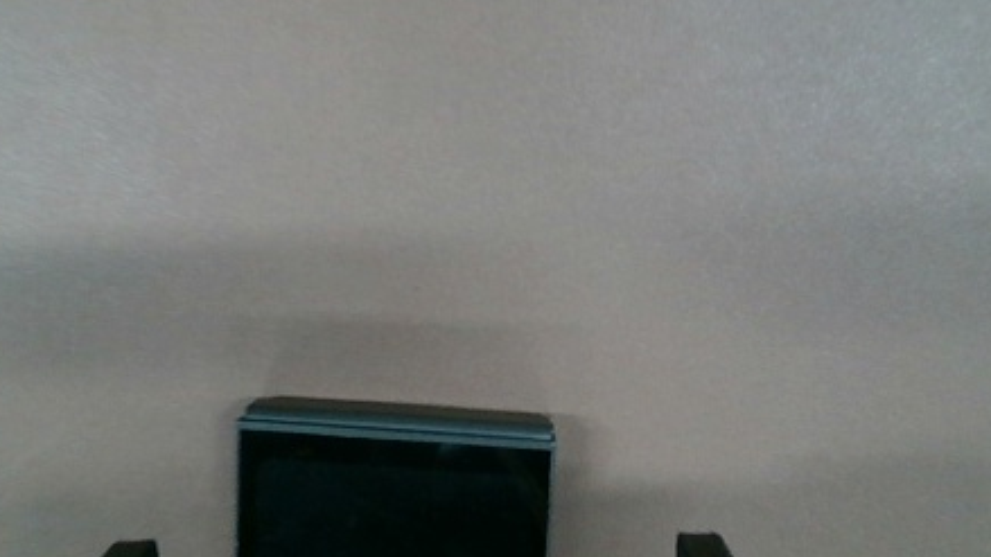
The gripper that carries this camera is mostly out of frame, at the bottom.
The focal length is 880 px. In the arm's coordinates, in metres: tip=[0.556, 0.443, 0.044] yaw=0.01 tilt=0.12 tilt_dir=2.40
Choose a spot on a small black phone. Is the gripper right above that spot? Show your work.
Small black phone: pixel (389, 519)
Spot straight below the gripper: (436, 506)
Error right in the picture ≈ -0.011 m
Error up in the picture ≈ -0.003 m
Picture right, in the arm's axes = (cos(yaw), sin(yaw)) = (cos(0.01), sin(0.01)) = (1.000, 0.010)
Picture up, in the arm's axes = (-sin(yaw), cos(yaw)) = (-0.010, 1.000)
Move = error right · picture right + error up · picture up = -0.011 · (1.000, 0.010) + (-0.003) · (-0.010, 1.000) = (-0.011, -0.003) m
New position = tip + move = (0.556, 0.443) + (-0.011, -0.003) = (0.545, 0.440) m
Length of the move = √((-0.011)² + (-0.003)²) = 0.011 m
Lined up (within 0.02 m)? 0.011 < 0.02, so yes
